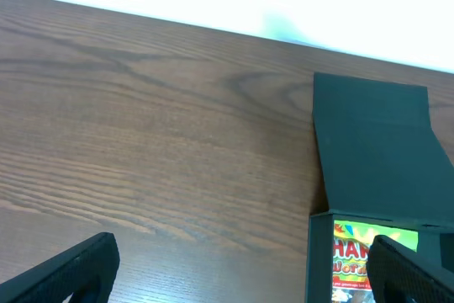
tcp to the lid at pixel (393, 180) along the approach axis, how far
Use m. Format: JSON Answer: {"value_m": 0.242}
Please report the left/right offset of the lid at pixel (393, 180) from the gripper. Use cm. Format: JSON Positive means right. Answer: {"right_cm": 20.6}
